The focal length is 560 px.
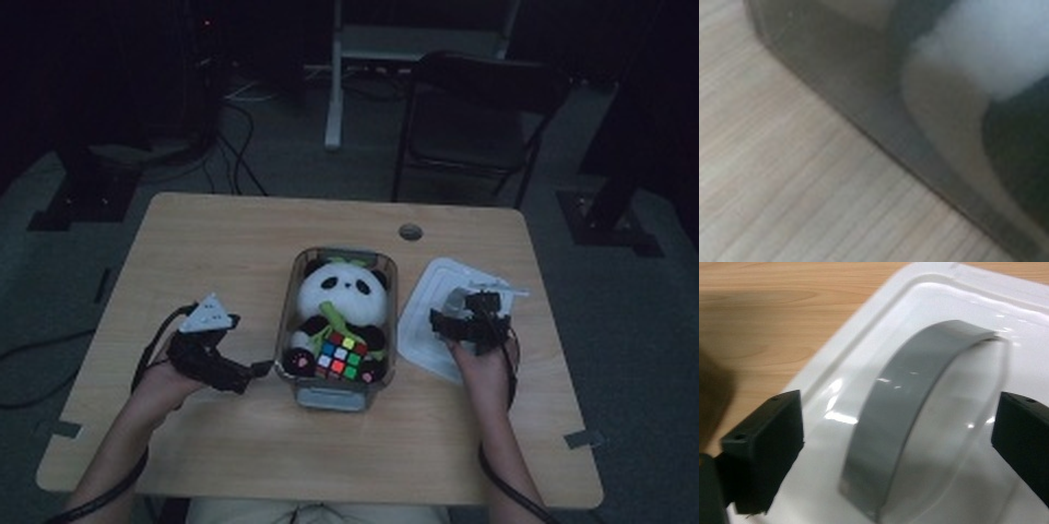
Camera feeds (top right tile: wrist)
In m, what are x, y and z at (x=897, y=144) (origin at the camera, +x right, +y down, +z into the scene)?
(0.008, 0.005, 0.204)

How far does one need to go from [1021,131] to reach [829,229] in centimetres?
8.5

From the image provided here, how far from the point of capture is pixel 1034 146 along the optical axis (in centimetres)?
14.3

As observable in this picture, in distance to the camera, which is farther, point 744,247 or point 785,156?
point 785,156

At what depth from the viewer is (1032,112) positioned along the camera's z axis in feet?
0.443

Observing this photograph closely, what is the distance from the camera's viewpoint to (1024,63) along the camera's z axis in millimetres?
126

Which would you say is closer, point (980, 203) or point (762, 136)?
point (980, 203)

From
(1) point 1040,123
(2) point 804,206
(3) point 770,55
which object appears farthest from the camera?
(3) point 770,55

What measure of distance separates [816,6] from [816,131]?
58mm

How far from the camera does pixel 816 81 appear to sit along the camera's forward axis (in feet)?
0.724

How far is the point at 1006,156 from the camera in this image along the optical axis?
15.6 centimetres

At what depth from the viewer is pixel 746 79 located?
236 millimetres

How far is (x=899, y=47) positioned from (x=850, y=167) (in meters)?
0.068

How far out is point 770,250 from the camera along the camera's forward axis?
19.4 centimetres

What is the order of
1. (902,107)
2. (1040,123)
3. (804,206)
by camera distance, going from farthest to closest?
(804,206) → (902,107) → (1040,123)

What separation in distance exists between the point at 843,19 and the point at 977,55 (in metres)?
0.054

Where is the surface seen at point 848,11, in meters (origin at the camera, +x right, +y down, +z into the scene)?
(-0.008, -0.036, 0.170)

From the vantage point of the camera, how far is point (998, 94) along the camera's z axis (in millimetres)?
141

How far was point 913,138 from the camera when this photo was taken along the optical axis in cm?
19.1

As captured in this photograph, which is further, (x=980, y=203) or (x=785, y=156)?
(x=785, y=156)

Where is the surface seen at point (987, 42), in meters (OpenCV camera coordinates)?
(0.026, -0.020, 0.131)

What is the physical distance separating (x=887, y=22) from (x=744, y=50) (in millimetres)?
107
